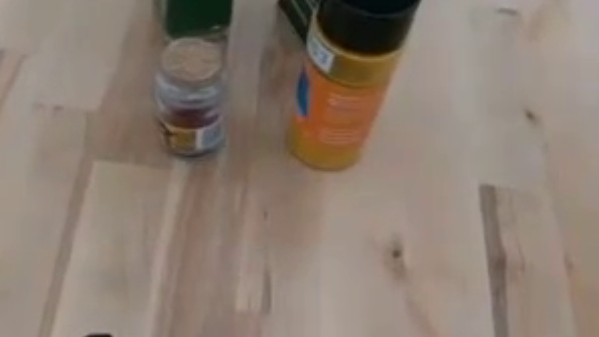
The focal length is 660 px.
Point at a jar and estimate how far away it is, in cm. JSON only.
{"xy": [192, 59], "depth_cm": 33.3}
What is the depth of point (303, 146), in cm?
37.0
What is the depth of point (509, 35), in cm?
44.9
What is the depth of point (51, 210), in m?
0.354
